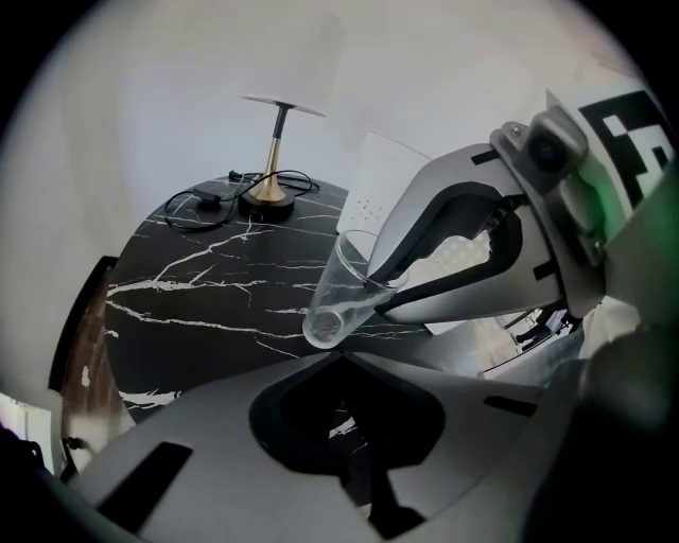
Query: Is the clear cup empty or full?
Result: Empty
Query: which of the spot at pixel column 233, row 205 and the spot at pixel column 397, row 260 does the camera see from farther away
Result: spot at pixel column 233, row 205
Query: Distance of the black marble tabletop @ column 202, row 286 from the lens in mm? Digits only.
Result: 170
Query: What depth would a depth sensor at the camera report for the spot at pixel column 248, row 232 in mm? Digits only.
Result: 263
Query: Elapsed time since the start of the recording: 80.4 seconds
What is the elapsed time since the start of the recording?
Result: The elapsed time since the start of the recording is 80.4 seconds.
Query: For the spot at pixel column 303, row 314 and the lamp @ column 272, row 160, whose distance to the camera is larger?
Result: lamp @ column 272, row 160
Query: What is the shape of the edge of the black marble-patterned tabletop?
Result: Rounded and curved
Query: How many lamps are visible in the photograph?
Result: There is one lamp visible in the photograph.
